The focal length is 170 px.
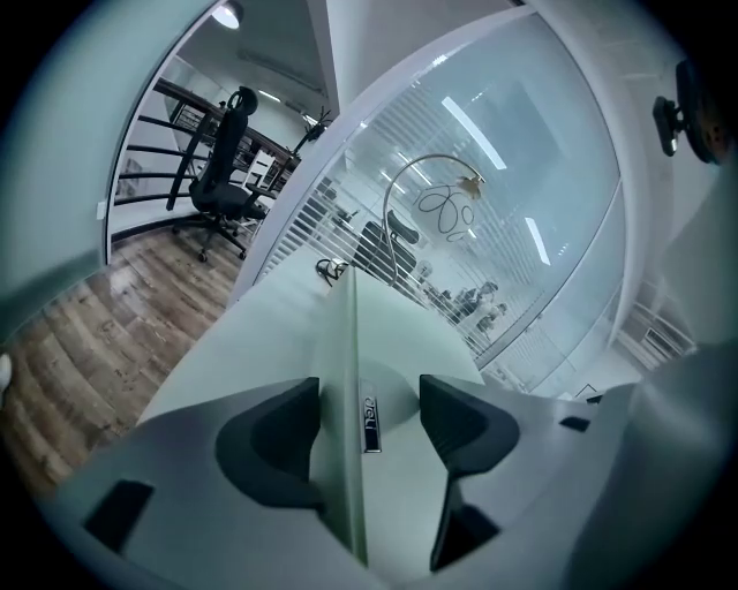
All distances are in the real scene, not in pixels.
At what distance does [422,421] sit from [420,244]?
470 millimetres

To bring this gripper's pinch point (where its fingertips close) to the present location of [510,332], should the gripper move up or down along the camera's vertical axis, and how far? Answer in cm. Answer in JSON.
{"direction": "down", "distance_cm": 12.8}

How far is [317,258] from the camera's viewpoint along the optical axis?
41.0 centimetres

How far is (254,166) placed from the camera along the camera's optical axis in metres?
1.276

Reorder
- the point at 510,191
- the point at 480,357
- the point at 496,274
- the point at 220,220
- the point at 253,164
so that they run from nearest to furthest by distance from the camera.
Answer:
1. the point at 510,191
2. the point at 496,274
3. the point at 480,357
4. the point at 220,220
5. the point at 253,164

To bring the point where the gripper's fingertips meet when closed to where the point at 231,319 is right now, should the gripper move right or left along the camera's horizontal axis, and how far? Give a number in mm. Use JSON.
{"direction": "left", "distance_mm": 143}

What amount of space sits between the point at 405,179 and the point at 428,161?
0.079m

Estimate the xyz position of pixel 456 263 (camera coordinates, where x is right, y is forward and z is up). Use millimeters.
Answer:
(278, 523, 103)

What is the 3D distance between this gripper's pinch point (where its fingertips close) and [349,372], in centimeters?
3.6

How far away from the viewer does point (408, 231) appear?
463mm

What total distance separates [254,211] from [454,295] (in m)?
1.443

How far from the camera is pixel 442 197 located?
282mm

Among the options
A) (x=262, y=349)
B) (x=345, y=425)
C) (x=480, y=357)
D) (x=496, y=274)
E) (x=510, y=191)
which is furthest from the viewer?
(x=480, y=357)

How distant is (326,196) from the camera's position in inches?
15.88

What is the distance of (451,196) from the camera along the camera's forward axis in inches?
10.95

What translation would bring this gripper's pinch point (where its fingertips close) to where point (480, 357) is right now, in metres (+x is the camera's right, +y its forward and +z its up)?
(0.553, 0.661, -0.265)

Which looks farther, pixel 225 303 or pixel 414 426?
pixel 225 303

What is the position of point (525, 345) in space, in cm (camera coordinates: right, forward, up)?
(83.1, 73.1, -26.8)

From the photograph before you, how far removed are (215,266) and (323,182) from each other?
1.209 m

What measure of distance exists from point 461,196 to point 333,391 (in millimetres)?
361

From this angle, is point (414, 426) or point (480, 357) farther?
point (480, 357)

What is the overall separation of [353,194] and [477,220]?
383mm

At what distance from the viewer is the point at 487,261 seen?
53.0cm

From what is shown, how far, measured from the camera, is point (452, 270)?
53.4 centimetres

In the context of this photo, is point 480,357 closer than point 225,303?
Yes

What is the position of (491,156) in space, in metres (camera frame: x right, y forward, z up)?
(0.364, 0.373, 0.416)

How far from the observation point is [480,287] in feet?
1.889
